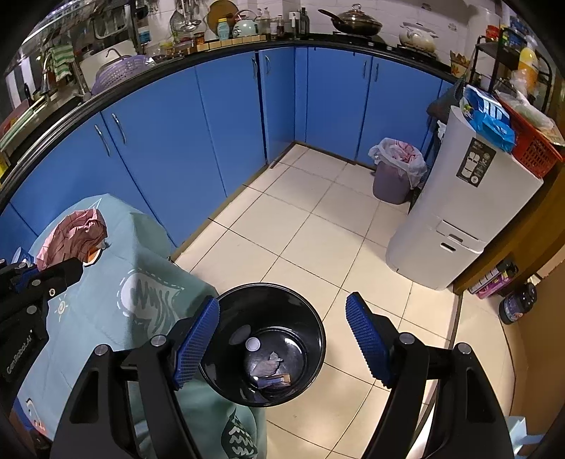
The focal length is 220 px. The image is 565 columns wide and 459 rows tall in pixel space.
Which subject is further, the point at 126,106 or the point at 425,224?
the point at 425,224

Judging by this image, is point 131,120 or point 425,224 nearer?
point 131,120

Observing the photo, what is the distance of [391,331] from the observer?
0.08m

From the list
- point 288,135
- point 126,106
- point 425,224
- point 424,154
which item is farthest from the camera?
point 288,135

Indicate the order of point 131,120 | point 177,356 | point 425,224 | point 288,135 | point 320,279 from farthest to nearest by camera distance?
point 288,135 → point 320,279 → point 425,224 → point 131,120 → point 177,356

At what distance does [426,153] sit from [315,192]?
2.315ft

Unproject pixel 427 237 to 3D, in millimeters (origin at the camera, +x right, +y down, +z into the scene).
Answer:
(522, -7, 656)

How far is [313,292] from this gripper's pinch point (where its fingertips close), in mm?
744

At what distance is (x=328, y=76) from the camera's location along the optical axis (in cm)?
94.3

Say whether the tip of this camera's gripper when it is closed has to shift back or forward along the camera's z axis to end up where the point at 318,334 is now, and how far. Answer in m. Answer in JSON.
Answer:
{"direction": "forward", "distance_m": 0.201}

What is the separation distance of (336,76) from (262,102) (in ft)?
1.48

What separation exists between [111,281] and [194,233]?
80.0cm

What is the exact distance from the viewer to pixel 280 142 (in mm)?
1280

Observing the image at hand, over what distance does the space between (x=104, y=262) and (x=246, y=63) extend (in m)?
0.95

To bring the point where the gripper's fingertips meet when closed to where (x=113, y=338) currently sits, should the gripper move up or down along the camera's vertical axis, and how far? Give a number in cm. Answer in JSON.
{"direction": "down", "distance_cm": 8.3}

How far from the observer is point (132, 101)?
0.43 metres

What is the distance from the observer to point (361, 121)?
3.498ft

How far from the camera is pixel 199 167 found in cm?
83.6

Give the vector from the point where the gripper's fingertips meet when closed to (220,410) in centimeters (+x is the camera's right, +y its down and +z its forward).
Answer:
(-10.5, 25.3, 14.2)

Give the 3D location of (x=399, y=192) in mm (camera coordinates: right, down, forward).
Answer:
(635, -255, 1032)

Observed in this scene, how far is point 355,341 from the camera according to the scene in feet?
2.34

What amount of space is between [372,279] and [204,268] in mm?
733

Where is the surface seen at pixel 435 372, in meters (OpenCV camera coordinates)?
(0.059, 0.051, 0.056)

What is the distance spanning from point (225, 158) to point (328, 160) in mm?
726

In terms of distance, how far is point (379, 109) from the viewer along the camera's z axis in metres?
0.94

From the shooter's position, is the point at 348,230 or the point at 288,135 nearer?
the point at 348,230

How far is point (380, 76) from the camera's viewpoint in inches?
31.18
